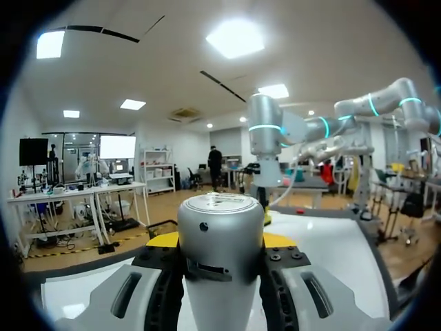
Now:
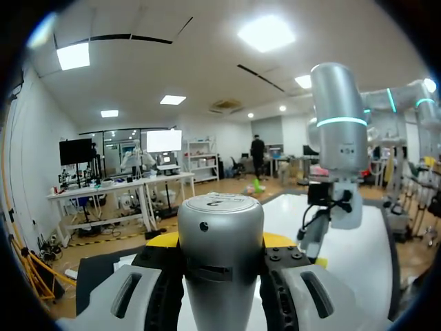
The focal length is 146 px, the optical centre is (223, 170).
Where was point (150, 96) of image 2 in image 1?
[111, 98]
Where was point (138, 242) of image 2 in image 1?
[91, 256]
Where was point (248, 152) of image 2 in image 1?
[205, 162]
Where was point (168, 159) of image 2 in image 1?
[121, 167]
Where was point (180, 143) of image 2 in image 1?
[133, 151]
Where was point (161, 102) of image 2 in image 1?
[121, 106]
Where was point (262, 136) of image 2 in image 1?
[219, 147]
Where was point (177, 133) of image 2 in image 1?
[131, 140]
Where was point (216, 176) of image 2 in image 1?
[173, 187]
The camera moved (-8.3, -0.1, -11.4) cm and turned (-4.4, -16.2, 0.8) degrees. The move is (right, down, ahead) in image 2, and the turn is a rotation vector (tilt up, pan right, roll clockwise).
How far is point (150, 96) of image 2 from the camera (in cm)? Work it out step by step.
In image 1: (111, 98)
Lens distortion: too large to triangulate
Depth by eye ≈ 302.9 cm
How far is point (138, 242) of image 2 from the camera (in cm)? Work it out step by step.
In image 1: (91, 256)
Lens distortion: too large to triangulate
Depth by eye ≈ 148.8 cm
